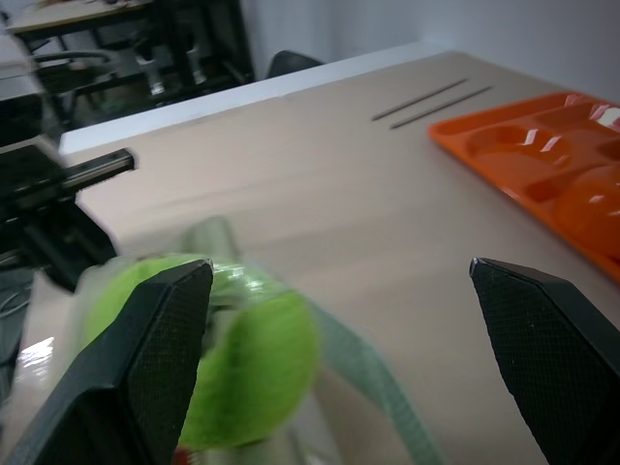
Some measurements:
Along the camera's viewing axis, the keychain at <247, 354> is 10 cm out.
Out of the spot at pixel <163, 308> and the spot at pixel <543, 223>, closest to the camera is the spot at pixel <163, 308>.
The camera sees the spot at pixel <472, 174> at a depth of 42 cm.
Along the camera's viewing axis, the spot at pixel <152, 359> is 6 cm out.
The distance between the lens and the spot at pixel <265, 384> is 10 cm.
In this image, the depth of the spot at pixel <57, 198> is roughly 19 cm.
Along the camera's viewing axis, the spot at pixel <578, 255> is 31 cm out.
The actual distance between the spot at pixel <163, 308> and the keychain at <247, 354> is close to 3 cm.
